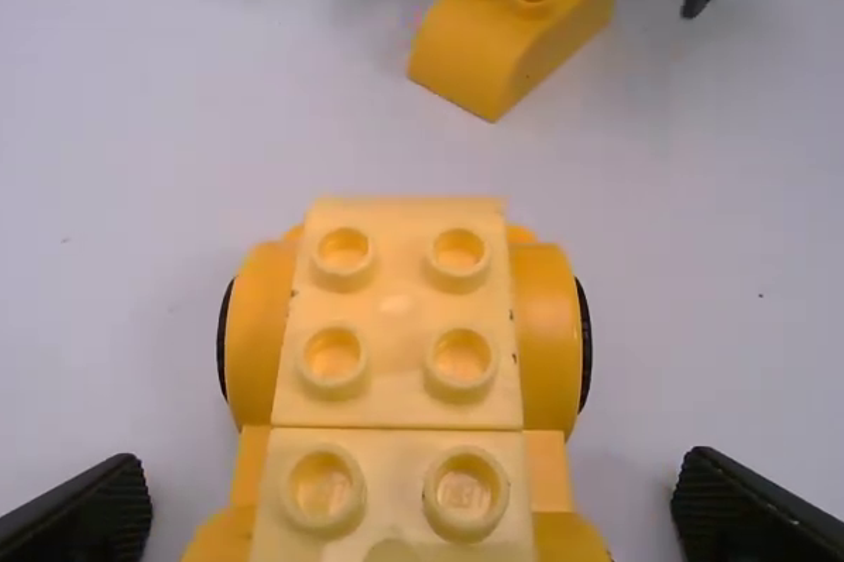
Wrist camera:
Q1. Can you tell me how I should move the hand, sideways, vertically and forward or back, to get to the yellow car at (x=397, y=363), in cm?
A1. 0.2 centimetres to the left, then 3.1 centimetres up, then 1.0 centimetres back

